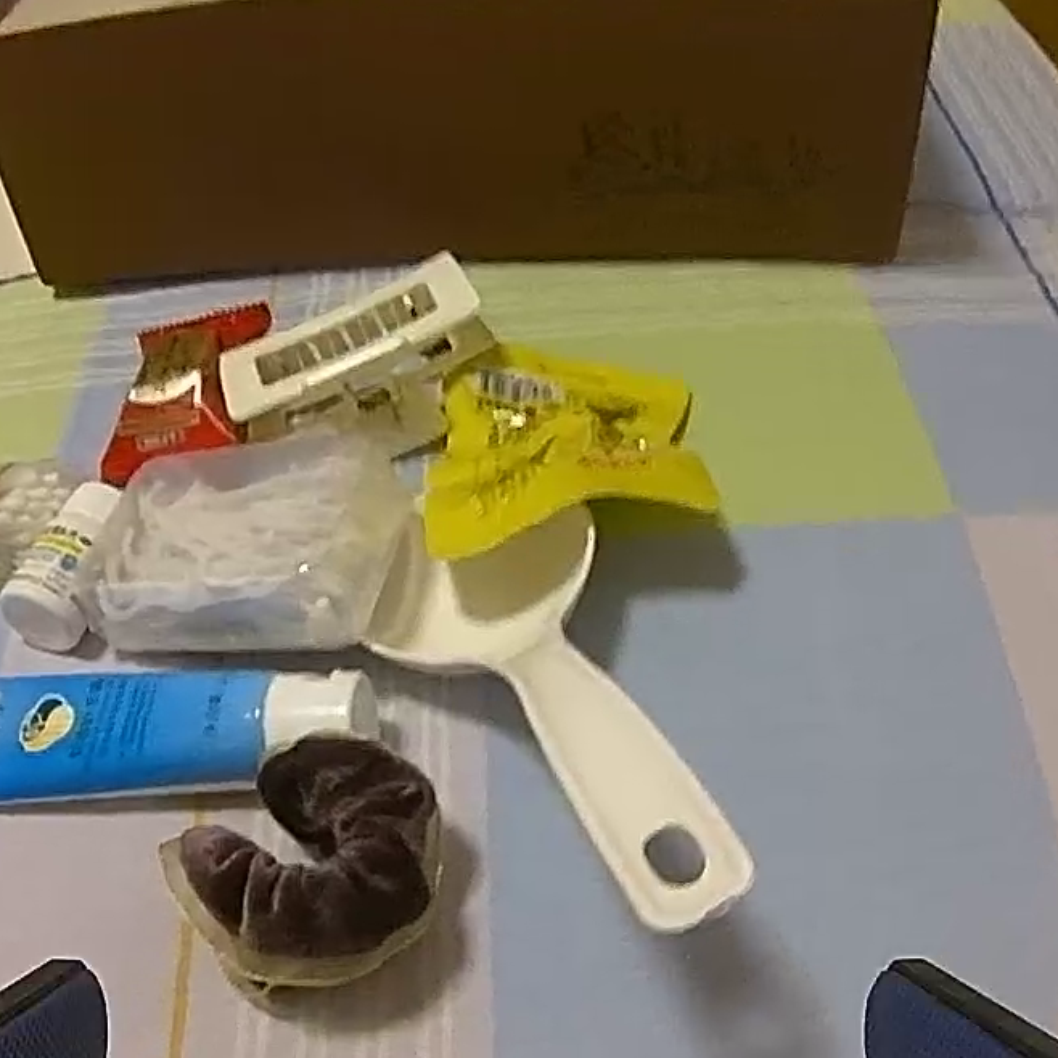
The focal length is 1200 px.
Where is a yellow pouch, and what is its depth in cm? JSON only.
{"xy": [544, 436], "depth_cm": 33.9}
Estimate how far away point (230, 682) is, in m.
0.296
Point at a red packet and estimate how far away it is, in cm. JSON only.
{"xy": [169, 414], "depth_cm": 36.7}
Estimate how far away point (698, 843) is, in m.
0.199
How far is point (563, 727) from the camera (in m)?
0.230
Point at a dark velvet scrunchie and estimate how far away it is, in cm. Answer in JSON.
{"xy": [285, 922], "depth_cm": 24.6}
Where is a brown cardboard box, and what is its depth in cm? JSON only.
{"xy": [536, 29], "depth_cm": 35.0}
